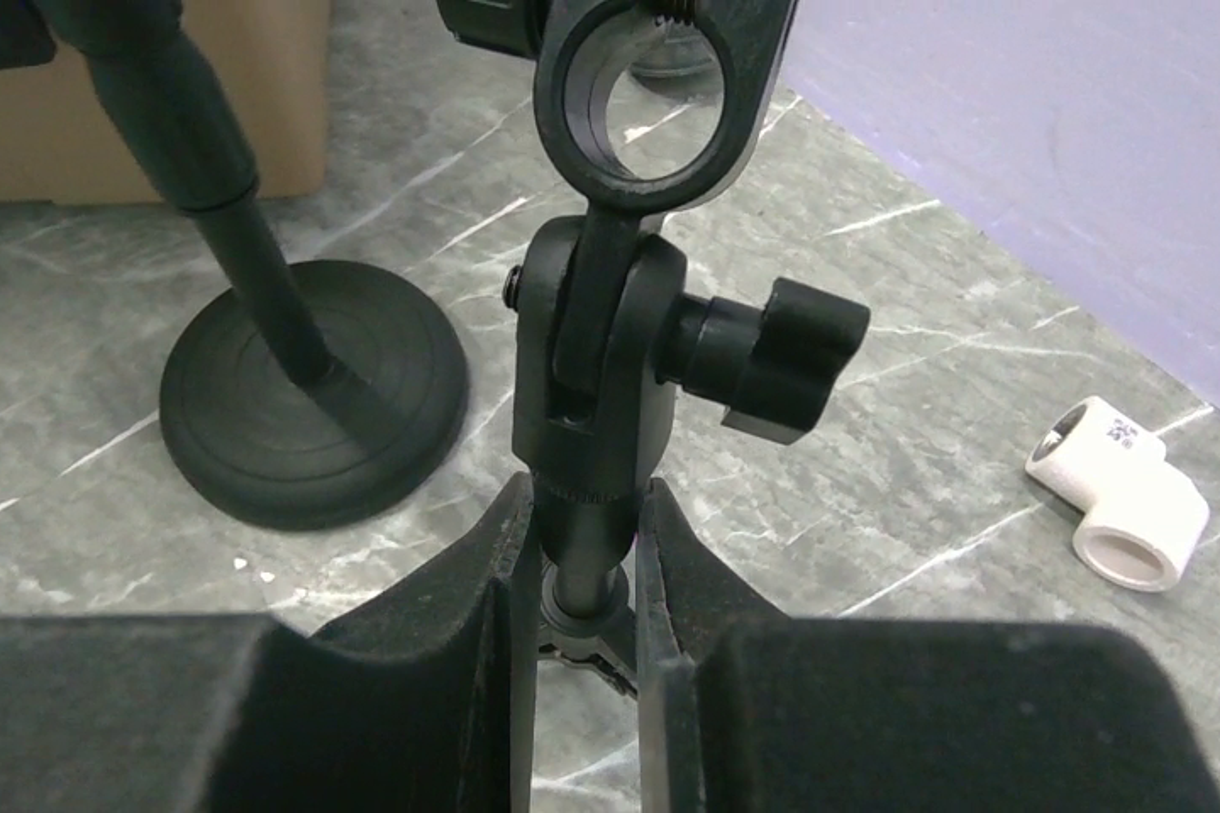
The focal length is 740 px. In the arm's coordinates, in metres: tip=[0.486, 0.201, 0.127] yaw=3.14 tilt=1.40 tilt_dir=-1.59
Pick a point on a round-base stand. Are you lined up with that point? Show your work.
Round-base stand: pixel (312, 407)
Where the gripper would land if lowered vertically: (593, 495)
Error right in the image: about -0.096 m
Error up in the image: about 0.071 m
Image right, in the arm's axes = (cos(yaw), sin(yaw)) = (cos(3.14), sin(3.14)) = (-1.000, 0.002)
Image up, in the arm's axes = (-sin(yaw), cos(yaw)) = (-0.002, -1.000)
Move = error right * image right + error up * image up = -0.096 * (-1.000, 0.002) + 0.071 * (-0.002, -1.000) = (0.096, -0.071) m
Target = tip + move = (0.486, 0.201) + (0.096, -0.071) = (0.582, 0.130) m
Length of the move = sqrt(0.096^2 + (-0.071)^2) = 0.119 m
Lined up (within 0.02 m)? 0.119 >= 0.02, so no
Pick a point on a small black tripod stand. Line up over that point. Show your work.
Small black tripod stand: pixel (602, 365)
Where the gripper would land if lowered vertically: (593, 495)
Error right in the image: about -0.003 m
Error up in the image: about -0.005 m, ignoring height (the point only appears above the landing spot because of the viewpoint)
Image right, in the arm's axes = (cos(yaw), sin(yaw)) = (cos(3.14), sin(3.14)) = (-1.000, 0.002)
Image up, in the arm's axes = (-sin(yaw), cos(yaw)) = (-0.002, -1.000)
Move = error right * image right + error up * image up = -0.003 * (-1.000, 0.002) + (-0.005) * (-0.002, -1.000) = (0.003, 0.005) m
Target = tip + move = (0.486, 0.201) + (0.003, 0.005) = (0.489, 0.206) m
Length of the move = sqrt(0.003^2 + 0.005^2) = 0.006 m
Already lined up (within 0.02 m)? 0.006 < 0.02, so yes
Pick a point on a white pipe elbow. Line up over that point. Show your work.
White pipe elbow: pixel (1119, 500)
Where the gripper would land if lowered vertically: (593, 495)
Error right in the image: about 0.193 m
Error up in the image: about 0.043 m
Image right, in the arm's axes = (cos(yaw), sin(yaw)) = (cos(3.14), sin(3.14)) = (-1.000, 0.002)
Image up, in the arm's axes = (-sin(yaw), cos(yaw)) = (-0.002, -1.000)
Move = error right * image right + error up * image up = 0.193 * (-1.000, 0.002) + 0.043 * (-0.002, -1.000) = (-0.193, -0.043) m
Target = tip + move = (0.486, 0.201) + (-0.193, -0.043) = (0.293, 0.158) m
Length of the move = sqrt((-0.193)^2 + (-0.043)^2) = 0.198 m
Already lined up (within 0.02 m)? 0.198 >= 0.02, so no
